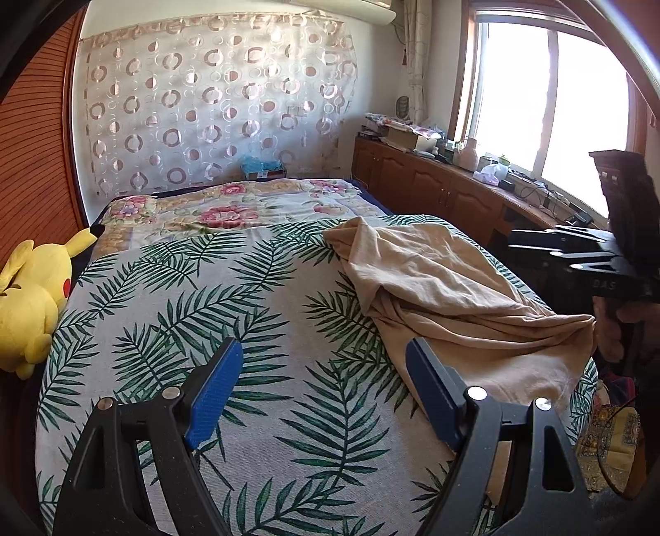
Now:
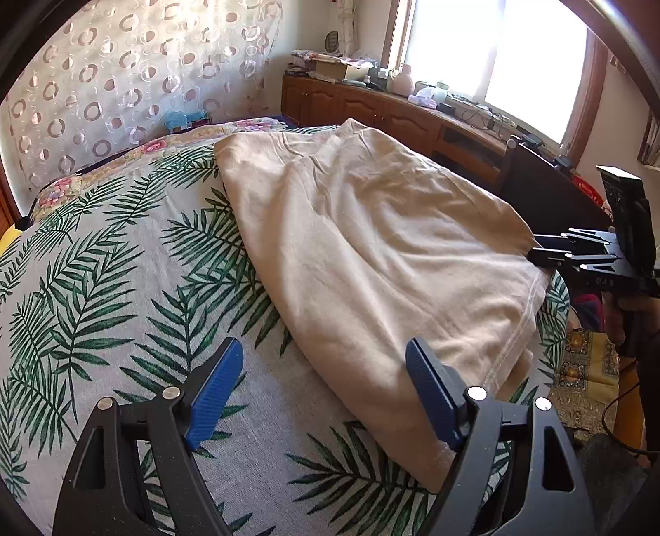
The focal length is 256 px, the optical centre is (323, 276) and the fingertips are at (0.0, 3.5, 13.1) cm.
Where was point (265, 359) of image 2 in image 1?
[400, 419]
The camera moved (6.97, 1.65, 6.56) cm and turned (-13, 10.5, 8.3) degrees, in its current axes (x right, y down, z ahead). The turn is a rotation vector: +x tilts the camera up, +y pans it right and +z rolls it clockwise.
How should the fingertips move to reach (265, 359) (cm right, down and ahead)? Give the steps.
Match in image 1: (400, 419)
Lens distortion: too large to triangulate
Estimated depth ≈ 13.0 cm
Right of the camera ≈ -3.1 cm
Down from the camera ≈ 4.5 cm
Offset = (right, down, depth) - fingertips = (-3.1, 4.5, 13.0) - (0.0, 3.5, 13.1) = (-3.1, 1.0, -0.1) cm
Between the fingers? maybe
